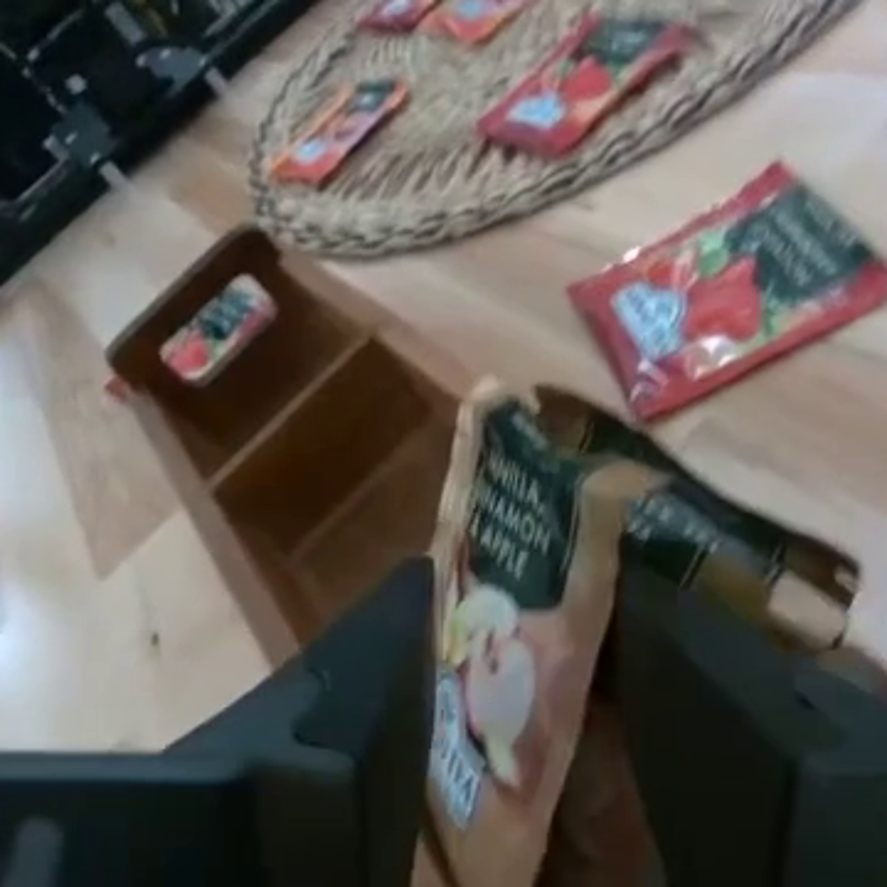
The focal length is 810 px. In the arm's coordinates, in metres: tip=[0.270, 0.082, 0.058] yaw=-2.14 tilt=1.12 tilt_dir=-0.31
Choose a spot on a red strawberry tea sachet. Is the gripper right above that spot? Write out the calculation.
Red strawberry tea sachet: pixel (602, 62)
Where the gripper would land: (533, 592)
Error right in the picture ≈ 0.021 m
Error up in the picture ≈ 0.270 m
Picture right, in the arm's axes = (cos(yaw), sin(yaw)) = (cos(-2.14), sin(-2.14)) = (-0.539, -0.842)
Picture up, in the arm's axes = (-sin(yaw), cos(yaw)) = (0.842, -0.539)
Move = error right × picture right + error up × picture up = 0.021 × (-0.539, -0.842) + 0.270 × (0.842, -0.539) = (0.216, -0.163) m
New position = tip + move = (0.270, 0.082) + (0.216, -0.163) = (0.486, -0.081) m
Length of the move = √(0.216² + (-0.163)²) = 0.271 m
Lined up (within 0.02 m)? 0.271 ≥ 0.02, so no
